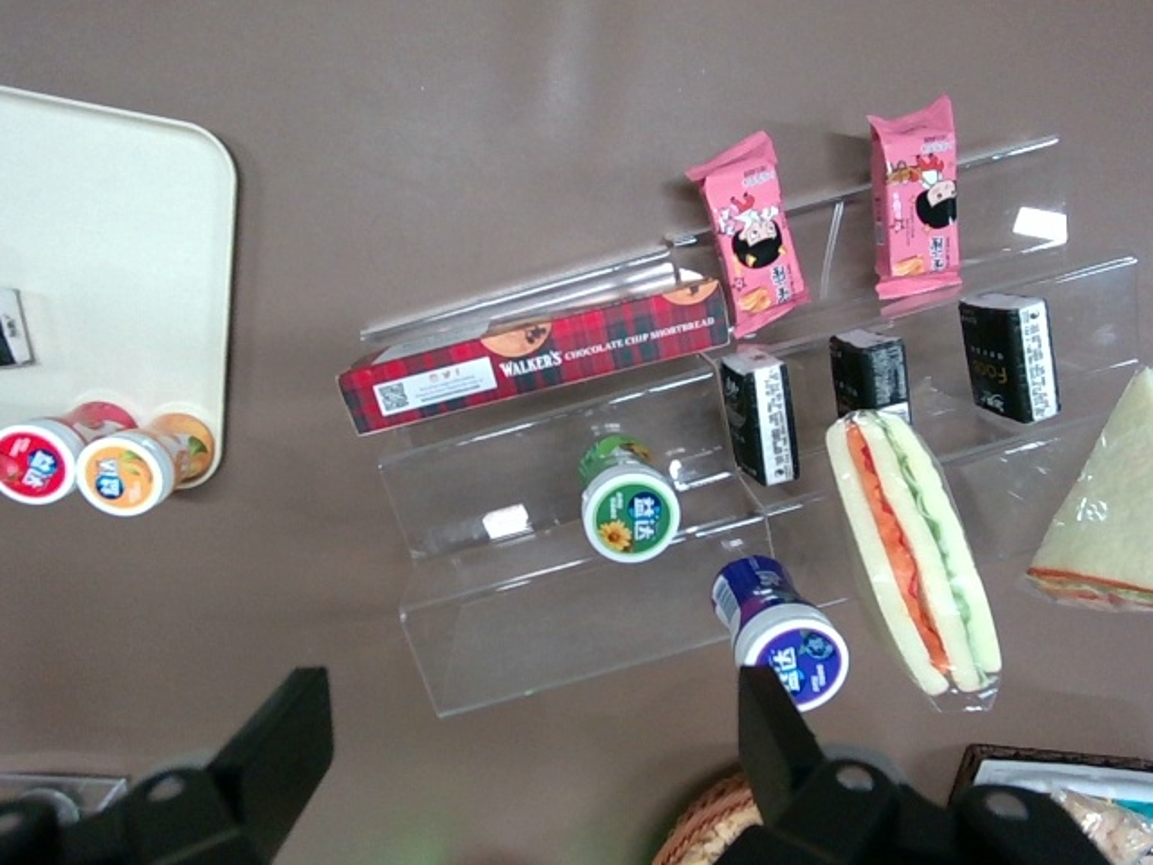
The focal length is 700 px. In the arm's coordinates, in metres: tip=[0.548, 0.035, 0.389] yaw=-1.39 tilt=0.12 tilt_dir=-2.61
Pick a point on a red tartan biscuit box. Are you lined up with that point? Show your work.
Red tartan biscuit box: at (532, 361)
Where the gripper would land: (551, 380)
Offset right in the image ≈ -0.010 m
Offset up in the image ≈ 0.030 m
Image right, in the arm's axes = (cos(yaw), sin(yaw)) = (cos(-1.39), sin(-1.39)) = (0.180, -0.984)
Image up, in the arm's axes = (-sin(yaw), cos(yaw)) = (0.984, 0.180)
Move = offset right * image right + offset up * image up = -0.010 * (0.180, -0.984) + 0.030 * (0.984, 0.180) = (0.028, 0.015) m
Target = tip + move = (0.548, 0.035) + (0.028, 0.015) = (0.576, 0.050) m
Length of the move = sqrt(0.028^2 + 0.015^2) = 0.032 m
Lined up (within 0.02 m)? 0.032 >= 0.02, so no
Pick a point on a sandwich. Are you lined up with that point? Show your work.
Sandwich: at (916, 550)
Where the gripper would land: (551, 380)
Offset right in the image ≈ 0.186 m
Offset up in the image ≈ -0.059 m
Image right, in the arm's axes = (cos(yaw), sin(yaw)) = (cos(-1.39), sin(-1.39)) = (0.180, -0.984)
Image up, in the arm's axes = (-sin(yaw), cos(yaw)) = (0.984, 0.180)
Move = offset right * image right + offset up * image up = 0.186 * (0.180, -0.984) + (-0.059) * (0.984, 0.180) = (-0.025, -0.194) m
Target = tip + move = (0.548, 0.035) + (-0.025, -0.194) = (0.523, -0.159) m
Length of the move = sqrt((-0.025)^2 + (-0.194)^2) = 0.196 m
Lined up (within 0.02 m)? 0.196 >= 0.02, so no
